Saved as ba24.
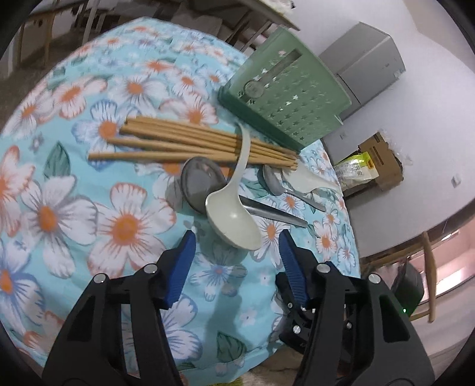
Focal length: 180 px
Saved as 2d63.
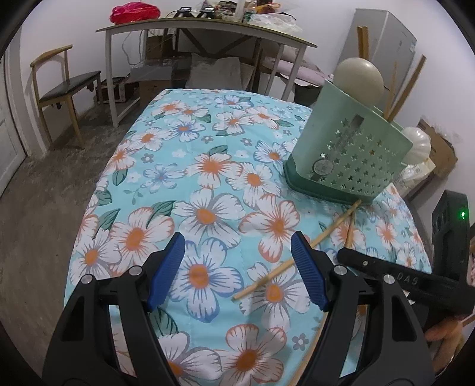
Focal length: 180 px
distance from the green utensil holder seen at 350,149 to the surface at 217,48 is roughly 184.6 cm
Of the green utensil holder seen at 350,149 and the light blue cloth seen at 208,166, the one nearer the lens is the green utensil holder.
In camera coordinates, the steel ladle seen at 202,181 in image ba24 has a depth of 14.3 cm.
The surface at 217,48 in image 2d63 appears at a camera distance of 140.5 cm.
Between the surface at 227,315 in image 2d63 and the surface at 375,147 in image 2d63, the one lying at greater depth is the surface at 375,147 in image 2d63.
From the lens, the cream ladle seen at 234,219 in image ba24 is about 14.9 cm away.
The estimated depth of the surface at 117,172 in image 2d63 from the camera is 19.5 cm.
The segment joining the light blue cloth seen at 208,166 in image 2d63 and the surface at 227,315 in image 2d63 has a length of 16.5 cm.
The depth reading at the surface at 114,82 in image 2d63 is 114.4 cm.
